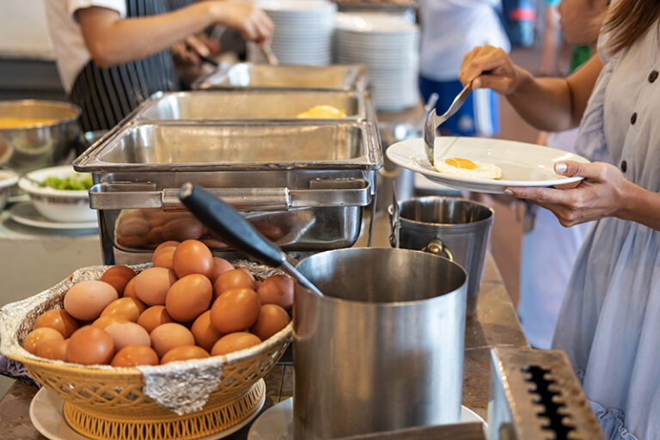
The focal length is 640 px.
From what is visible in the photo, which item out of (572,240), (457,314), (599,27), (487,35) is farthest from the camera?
(487,35)

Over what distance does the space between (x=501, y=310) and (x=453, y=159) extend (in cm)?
28

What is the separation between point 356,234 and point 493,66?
514mm

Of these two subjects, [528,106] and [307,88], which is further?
[307,88]

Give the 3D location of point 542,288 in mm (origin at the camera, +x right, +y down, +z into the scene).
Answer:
(690, 222, 2064)

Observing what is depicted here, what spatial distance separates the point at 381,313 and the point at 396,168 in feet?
2.98

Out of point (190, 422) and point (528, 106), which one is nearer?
point (190, 422)

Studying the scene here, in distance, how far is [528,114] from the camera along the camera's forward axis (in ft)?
4.56

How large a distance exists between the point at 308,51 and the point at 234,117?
1.16 m

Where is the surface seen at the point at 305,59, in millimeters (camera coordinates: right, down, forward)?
(-101, -663, 2635)

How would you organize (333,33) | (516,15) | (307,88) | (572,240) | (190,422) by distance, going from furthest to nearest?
(516,15) → (333,33) → (572,240) → (307,88) → (190,422)

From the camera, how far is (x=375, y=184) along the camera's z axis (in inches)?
37.1

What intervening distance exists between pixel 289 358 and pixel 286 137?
45cm

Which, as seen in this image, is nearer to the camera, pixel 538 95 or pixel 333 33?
pixel 538 95

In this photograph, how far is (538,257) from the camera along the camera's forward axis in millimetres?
2084

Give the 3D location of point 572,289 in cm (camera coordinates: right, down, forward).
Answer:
(47, 14, 124)

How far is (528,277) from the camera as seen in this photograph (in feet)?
6.88

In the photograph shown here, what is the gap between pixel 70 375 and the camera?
63cm

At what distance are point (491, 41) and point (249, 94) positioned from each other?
2614mm

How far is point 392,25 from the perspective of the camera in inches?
107

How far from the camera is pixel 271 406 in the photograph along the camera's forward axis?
0.80 metres

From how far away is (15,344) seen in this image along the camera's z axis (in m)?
0.69

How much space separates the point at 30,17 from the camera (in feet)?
10.9
